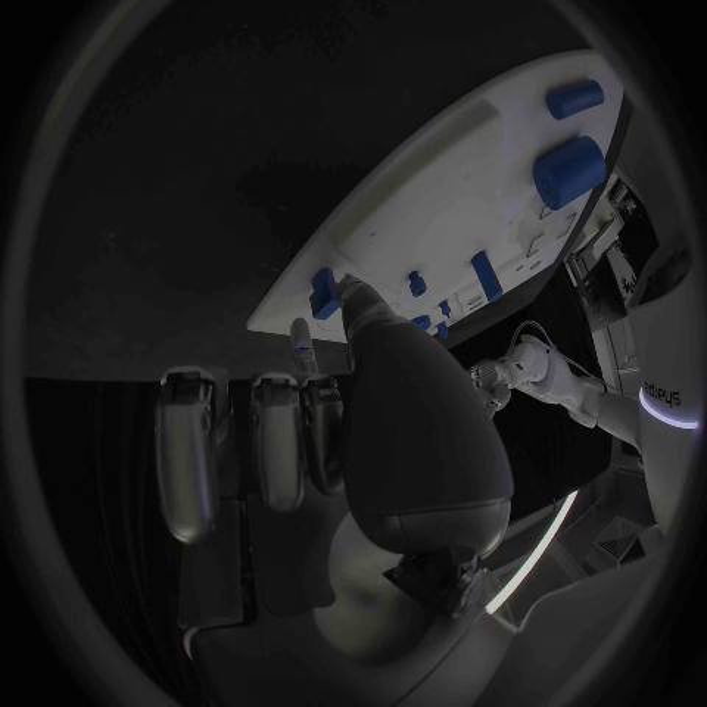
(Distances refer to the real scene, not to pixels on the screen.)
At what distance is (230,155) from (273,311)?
11.4 centimetres

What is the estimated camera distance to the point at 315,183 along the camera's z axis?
9.1 cm

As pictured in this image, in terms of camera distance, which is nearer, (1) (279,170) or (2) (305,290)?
(1) (279,170)

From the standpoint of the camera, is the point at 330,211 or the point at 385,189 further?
the point at 330,211

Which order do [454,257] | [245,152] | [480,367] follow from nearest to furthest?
[245,152], [454,257], [480,367]

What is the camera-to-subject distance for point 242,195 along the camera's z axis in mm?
82

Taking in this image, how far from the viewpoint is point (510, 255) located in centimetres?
20.0

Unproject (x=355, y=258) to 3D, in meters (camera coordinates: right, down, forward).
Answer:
(0.004, -0.048, 0.121)

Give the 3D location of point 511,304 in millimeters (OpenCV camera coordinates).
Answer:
(474, -112, 453)

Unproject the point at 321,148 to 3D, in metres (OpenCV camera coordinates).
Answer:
(-0.013, -0.079, 0.076)

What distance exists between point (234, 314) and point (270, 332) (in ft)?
0.14

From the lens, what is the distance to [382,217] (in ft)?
0.32

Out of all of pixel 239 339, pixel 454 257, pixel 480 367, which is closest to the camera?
pixel 454 257

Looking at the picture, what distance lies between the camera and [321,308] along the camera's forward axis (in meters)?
0.14

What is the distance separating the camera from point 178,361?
180 millimetres

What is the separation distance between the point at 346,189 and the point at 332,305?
0.06m

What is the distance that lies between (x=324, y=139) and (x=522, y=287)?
1.664 feet

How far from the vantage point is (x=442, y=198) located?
94 mm

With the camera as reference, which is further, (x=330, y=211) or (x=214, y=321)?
(x=214, y=321)

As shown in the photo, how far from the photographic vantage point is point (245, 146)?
63 mm

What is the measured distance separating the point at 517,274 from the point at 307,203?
33.5 centimetres

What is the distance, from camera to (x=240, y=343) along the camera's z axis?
0.20 metres

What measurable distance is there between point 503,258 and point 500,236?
0.311 ft
